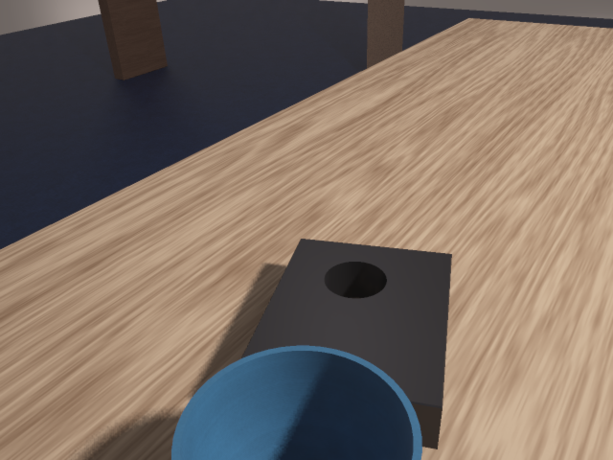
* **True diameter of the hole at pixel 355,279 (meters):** 0.03 metres
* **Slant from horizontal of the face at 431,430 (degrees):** 90°
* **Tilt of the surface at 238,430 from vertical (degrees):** 12°
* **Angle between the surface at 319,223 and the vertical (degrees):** 90°
